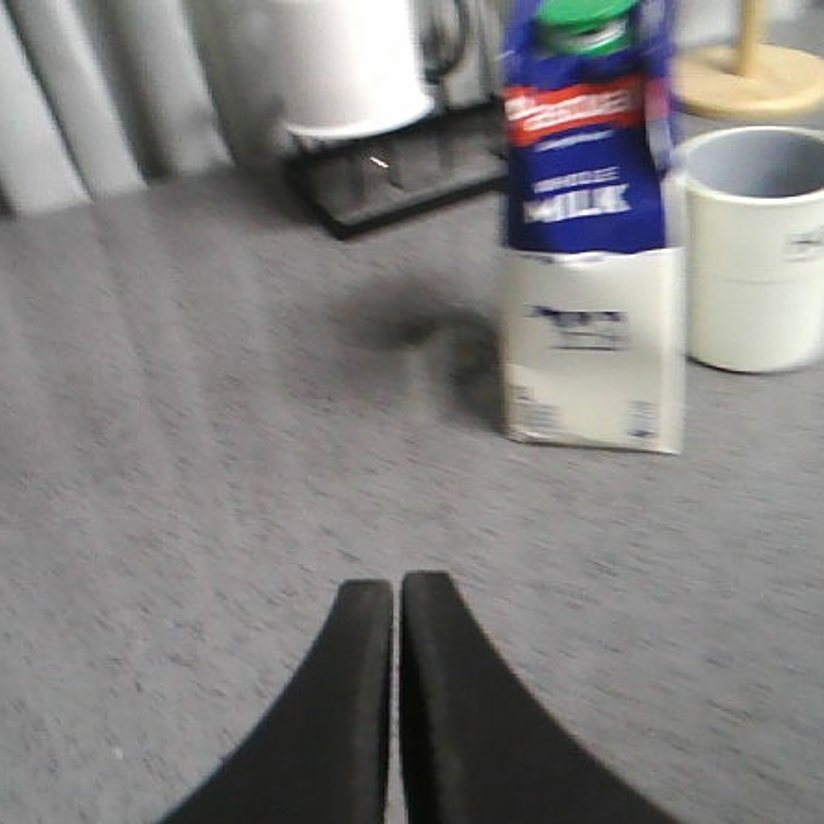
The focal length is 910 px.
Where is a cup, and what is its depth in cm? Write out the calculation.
Location: (743, 242)
Opposite edges: (771, 127), (771, 370)
Size in the image = 370 - 127 = 243 px
Real size ~ 12.2 cm
Depth = focal length * real size / size in the image = 910 * 12.2 / 243 = 45.7 cm
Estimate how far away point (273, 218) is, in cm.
66.6
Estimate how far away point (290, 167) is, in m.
0.714
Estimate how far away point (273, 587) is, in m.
0.382
